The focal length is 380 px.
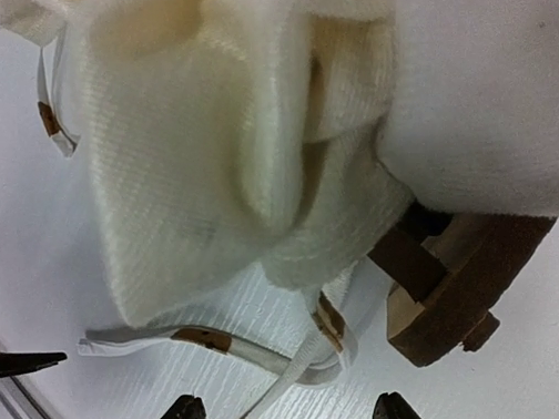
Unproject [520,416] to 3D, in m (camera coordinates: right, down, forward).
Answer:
(0.117, 0.101, 0.141)

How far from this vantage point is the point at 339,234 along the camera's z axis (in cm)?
6.7

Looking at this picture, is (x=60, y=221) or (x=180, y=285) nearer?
(x=180, y=285)

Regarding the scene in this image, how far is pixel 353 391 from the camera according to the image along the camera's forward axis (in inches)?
6.59

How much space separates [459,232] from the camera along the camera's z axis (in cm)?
7.4

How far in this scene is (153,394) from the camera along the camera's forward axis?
19.6cm

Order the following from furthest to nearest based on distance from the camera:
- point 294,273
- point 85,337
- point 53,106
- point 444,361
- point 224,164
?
point 53,106
point 85,337
point 444,361
point 294,273
point 224,164

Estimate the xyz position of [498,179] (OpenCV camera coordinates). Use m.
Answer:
(0.032, -0.005, 0.049)

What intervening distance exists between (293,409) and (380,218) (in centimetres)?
14.4

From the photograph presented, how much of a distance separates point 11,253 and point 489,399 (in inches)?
13.09

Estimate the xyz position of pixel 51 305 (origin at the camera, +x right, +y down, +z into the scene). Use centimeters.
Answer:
(-15.9, 6.6, 22.8)

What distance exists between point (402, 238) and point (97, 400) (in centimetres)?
22.9

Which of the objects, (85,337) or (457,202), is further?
(85,337)

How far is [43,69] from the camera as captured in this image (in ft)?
0.880

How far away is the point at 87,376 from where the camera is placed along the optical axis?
0.212 m

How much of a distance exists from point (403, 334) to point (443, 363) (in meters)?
0.115

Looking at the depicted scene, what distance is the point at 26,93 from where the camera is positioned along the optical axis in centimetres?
27.1

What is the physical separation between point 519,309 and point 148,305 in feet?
0.551

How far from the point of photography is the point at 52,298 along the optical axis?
228 millimetres

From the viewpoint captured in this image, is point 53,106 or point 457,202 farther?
point 53,106

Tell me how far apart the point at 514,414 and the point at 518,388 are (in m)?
0.014

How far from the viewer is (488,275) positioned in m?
0.060

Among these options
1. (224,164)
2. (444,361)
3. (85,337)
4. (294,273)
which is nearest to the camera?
(224,164)
